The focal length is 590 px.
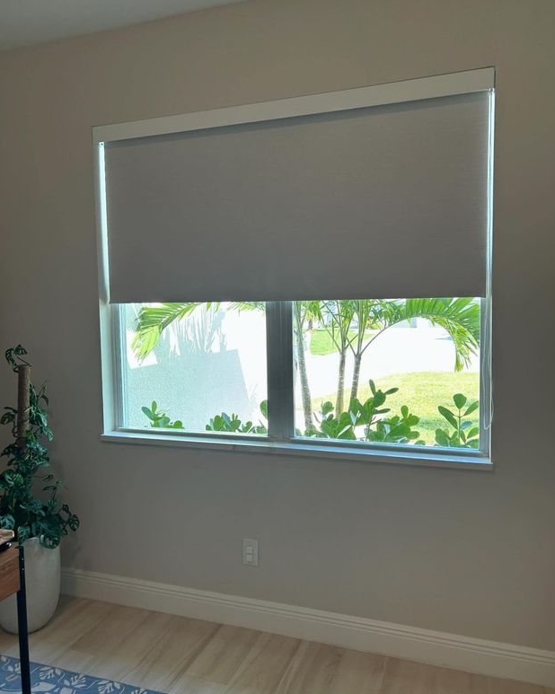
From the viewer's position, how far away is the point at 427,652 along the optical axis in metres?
2.37

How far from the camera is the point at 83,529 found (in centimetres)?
295

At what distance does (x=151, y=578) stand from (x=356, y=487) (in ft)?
3.72

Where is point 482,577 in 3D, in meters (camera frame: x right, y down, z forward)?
(0.79, 0.89, 2.30)

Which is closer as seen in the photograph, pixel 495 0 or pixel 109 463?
pixel 495 0

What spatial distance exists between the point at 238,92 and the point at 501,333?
1451 millimetres

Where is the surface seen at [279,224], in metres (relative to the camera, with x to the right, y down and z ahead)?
(0.01, -0.51, 2.47)

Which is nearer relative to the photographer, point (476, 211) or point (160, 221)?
point (476, 211)

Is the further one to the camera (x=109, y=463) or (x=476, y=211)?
(x=109, y=463)

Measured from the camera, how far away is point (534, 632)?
2.24 metres

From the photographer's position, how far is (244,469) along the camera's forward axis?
2629mm

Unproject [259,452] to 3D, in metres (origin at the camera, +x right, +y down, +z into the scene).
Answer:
(-0.08, 0.46, 2.59)

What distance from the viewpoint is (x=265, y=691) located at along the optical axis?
2.21m

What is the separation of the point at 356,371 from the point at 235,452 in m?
0.65

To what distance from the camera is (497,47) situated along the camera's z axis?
2.12 meters

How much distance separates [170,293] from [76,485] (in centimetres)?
109

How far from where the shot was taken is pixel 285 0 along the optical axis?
2370mm

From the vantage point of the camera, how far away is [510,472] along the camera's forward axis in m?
2.23

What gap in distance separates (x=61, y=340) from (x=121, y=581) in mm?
1208

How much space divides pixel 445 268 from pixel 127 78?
1649mm

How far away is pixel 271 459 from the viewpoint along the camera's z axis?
258cm
